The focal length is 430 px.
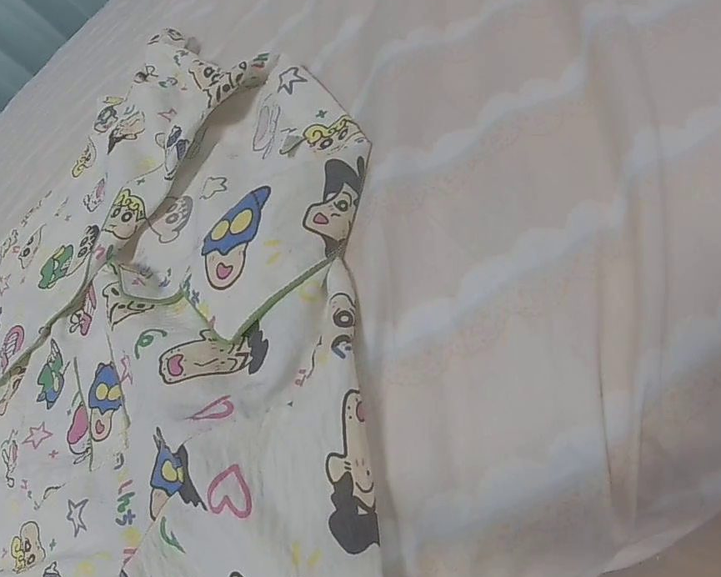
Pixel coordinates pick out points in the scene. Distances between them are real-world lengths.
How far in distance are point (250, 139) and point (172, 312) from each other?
137 millimetres

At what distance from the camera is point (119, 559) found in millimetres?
171

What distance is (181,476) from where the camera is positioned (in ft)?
0.556

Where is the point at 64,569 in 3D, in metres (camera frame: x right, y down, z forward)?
(-0.172, 0.161, 0.179)

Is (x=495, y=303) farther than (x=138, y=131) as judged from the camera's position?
No

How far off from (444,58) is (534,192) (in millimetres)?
108

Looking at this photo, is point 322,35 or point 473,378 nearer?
point 473,378

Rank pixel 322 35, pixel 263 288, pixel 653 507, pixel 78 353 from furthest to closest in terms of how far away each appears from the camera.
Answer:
pixel 322 35, pixel 78 353, pixel 263 288, pixel 653 507

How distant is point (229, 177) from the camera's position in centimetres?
28.5

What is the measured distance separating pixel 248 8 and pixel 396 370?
0.409 meters

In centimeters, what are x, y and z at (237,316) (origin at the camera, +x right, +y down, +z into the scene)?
(-5.9, 1.2, 20.4)

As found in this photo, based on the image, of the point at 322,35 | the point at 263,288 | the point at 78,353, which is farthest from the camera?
the point at 322,35

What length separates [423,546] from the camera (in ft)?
0.482

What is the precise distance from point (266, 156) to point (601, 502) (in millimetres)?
261

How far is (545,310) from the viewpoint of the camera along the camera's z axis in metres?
0.170

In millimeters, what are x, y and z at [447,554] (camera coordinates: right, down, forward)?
(37, 98, 146)

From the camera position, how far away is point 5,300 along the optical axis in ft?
1.195

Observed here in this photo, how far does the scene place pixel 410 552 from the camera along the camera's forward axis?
14.7 centimetres

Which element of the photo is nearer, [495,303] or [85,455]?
[495,303]

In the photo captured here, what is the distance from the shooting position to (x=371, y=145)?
0.795 feet

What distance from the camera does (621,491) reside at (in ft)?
0.465

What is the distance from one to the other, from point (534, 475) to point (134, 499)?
0.620ft

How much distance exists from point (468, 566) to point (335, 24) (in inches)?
13.95
